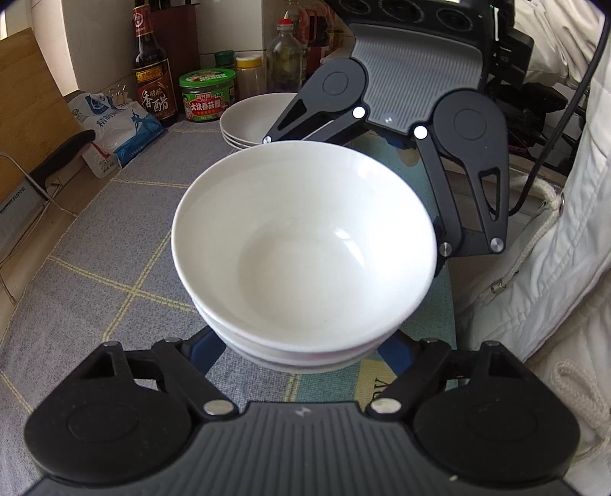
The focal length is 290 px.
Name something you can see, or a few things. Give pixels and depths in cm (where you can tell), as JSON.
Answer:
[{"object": "grey checked mat", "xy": [95, 244], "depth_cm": 25.6}, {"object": "white jacket", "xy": [553, 267]}, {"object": "bag", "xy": [114, 126], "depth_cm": 33.4}, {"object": "green jar", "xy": [207, 95], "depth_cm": 40.8}]

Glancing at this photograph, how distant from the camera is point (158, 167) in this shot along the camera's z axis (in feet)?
1.142

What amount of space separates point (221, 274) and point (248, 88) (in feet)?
1.593

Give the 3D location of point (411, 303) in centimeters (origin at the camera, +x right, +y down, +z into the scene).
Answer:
(3.7, 1.6, 9.0)

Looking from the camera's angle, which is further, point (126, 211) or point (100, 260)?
point (126, 211)

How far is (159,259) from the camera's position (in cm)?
24.6

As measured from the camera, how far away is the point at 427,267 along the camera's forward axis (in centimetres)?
9.8

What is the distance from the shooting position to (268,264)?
147 millimetres

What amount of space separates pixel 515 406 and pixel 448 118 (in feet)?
0.437

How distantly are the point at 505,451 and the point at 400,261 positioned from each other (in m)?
0.095

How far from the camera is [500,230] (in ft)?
0.367

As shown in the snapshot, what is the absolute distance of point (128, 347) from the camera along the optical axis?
0.610 feet

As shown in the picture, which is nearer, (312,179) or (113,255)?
(312,179)

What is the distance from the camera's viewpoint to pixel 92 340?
0.187 meters

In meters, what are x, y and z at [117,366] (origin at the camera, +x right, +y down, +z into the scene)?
(-0.057, 0.034, 0.070)

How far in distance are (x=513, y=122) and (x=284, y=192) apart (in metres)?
0.721

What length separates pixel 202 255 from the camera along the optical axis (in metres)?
0.119

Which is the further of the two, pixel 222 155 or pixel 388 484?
pixel 222 155
